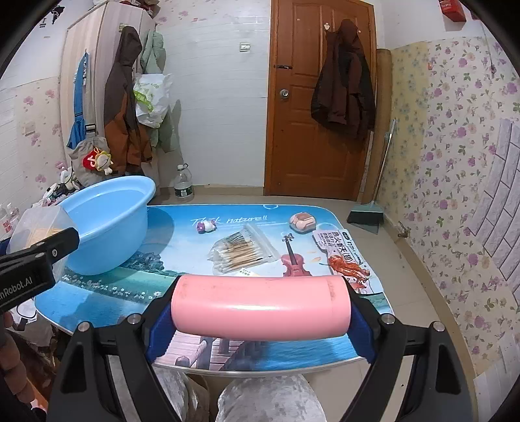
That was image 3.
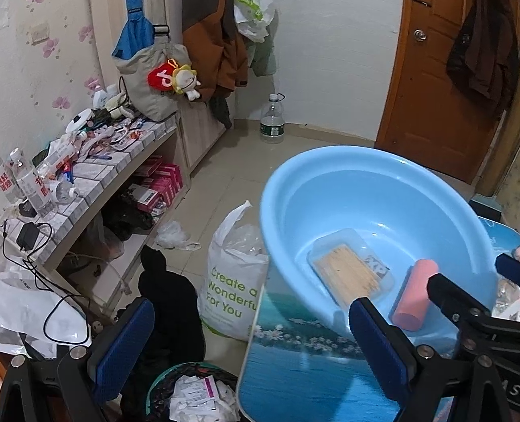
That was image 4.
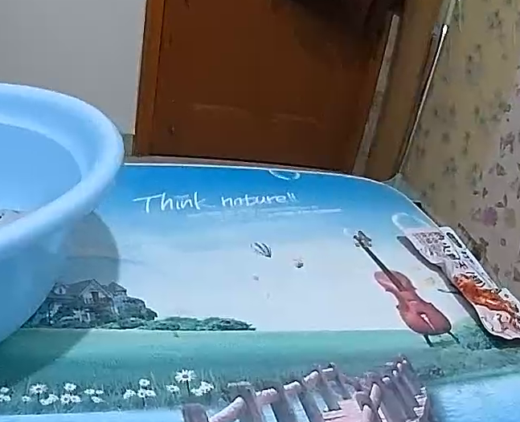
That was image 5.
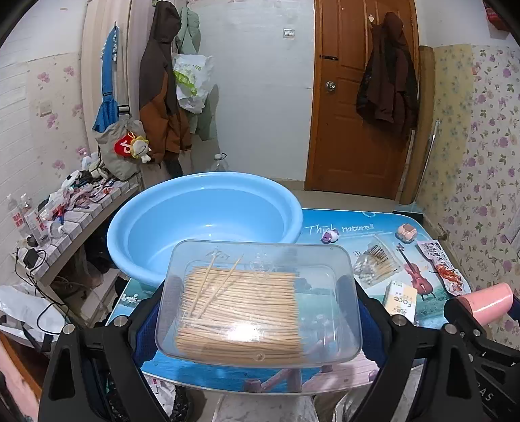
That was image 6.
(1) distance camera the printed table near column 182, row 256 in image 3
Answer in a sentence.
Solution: The depth of the printed table near column 182, row 256 in image 3 is 30.0 centimeters.
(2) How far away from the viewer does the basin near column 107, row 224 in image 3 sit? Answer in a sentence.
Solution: The basin near column 107, row 224 in image 3 appears at a camera distance of 19.3 centimeters.
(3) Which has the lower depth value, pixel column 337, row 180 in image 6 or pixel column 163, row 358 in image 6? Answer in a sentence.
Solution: Between pixel column 337, row 180 in image 6 and pixel column 163, row 358 in image 6, the one closer to the camera is pixel column 163, row 358 in image 6.
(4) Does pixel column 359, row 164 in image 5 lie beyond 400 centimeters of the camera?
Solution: no
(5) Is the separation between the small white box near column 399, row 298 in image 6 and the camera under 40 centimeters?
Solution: yes
